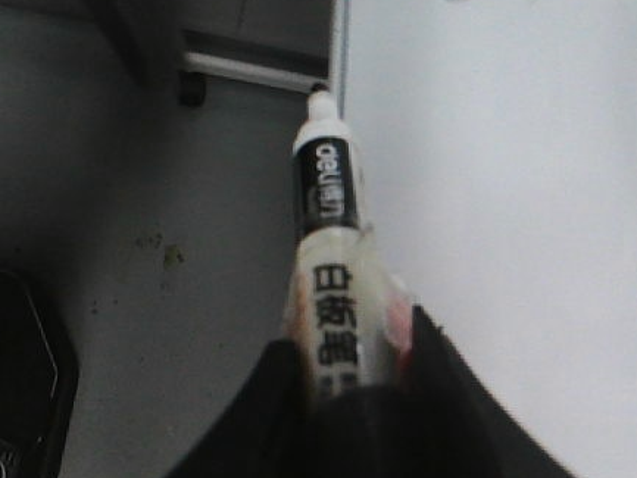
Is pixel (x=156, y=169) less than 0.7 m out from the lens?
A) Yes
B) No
B
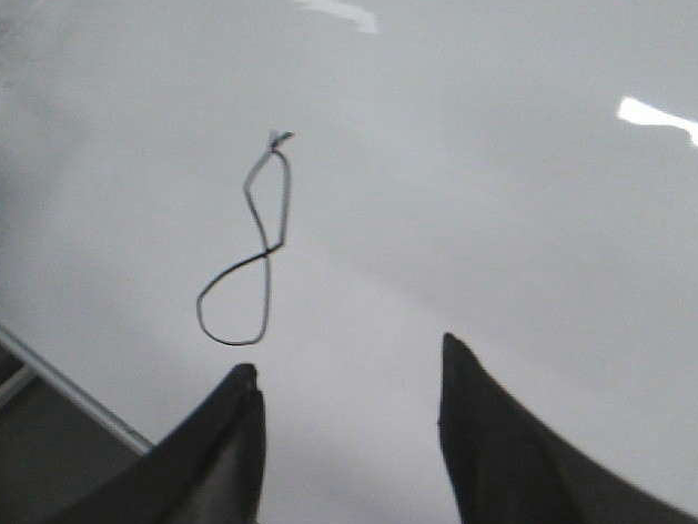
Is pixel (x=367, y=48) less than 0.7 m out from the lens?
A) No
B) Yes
B
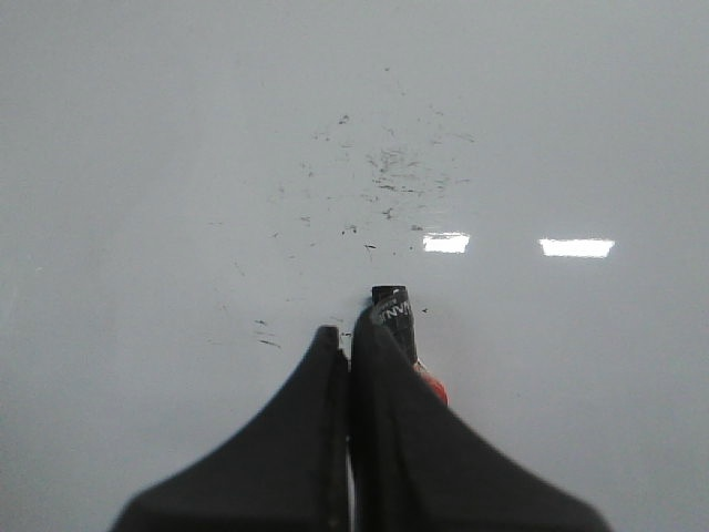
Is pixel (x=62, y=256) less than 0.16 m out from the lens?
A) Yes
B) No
B
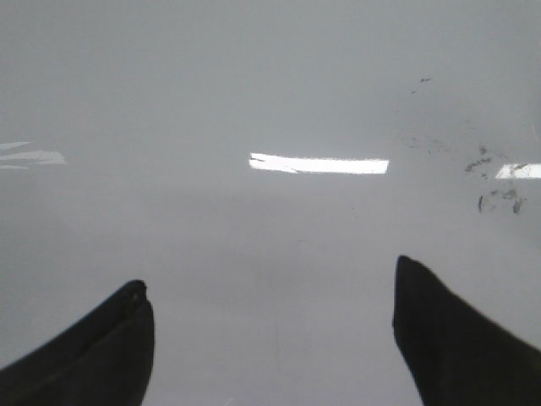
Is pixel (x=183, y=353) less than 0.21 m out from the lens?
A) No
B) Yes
A
